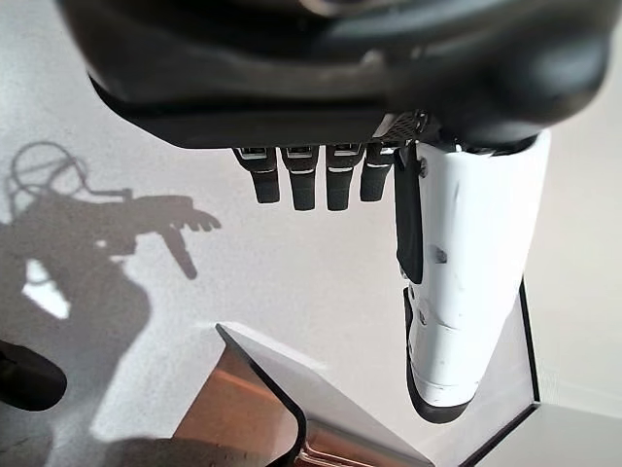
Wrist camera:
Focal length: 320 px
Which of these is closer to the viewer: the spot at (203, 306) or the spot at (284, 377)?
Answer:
the spot at (284, 377)
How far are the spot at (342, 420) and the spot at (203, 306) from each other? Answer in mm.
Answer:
347 mm
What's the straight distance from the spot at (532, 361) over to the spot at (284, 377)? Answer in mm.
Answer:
1567 mm
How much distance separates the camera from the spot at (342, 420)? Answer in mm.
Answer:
379 mm
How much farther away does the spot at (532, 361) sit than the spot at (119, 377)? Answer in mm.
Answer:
1008 mm
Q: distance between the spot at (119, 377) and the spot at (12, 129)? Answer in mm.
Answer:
412 mm
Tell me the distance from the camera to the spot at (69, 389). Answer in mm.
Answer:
464 mm
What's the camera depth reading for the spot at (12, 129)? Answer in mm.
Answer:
467 mm
